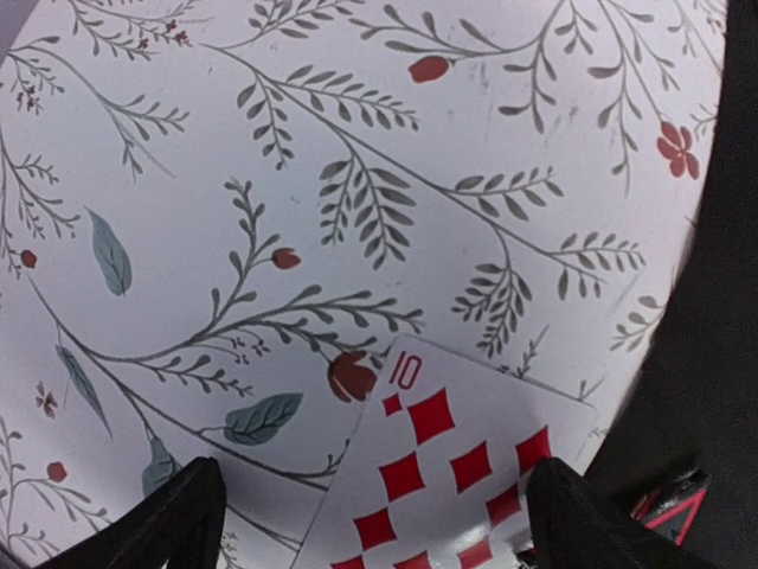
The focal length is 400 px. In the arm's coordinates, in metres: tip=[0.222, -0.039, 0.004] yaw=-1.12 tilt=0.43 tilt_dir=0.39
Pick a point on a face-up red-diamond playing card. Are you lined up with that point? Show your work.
Face-up red-diamond playing card: pixel (451, 438)
Where the gripper would land: (377, 481)
Gap right in the picture ~ 0.019 m
Gap up in the picture ~ 0.012 m
Picture right, in the arm's axes = (cos(yaw), sin(yaw)) = (cos(-1.12), sin(-1.12)) = (0.436, -0.900)
Picture up, in the arm's axes = (-sin(yaw), cos(yaw)) = (0.900, 0.436)
Move = gap right * picture right + gap up * picture up = 0.019 * (0.436, -0.900) + 0.012 * (0.900, 0.436) = (0.019, -0.012) m
Goal = tip + move = (0.222, -0.039) + (0.019, -0.012) = (0.241, -0.051) m
Length of the move = sqrt(0.019**2 + (-0.012)**2) = 0.022 m
Lined up (within 0.02 m)? 0.022 >= 0.02, so no
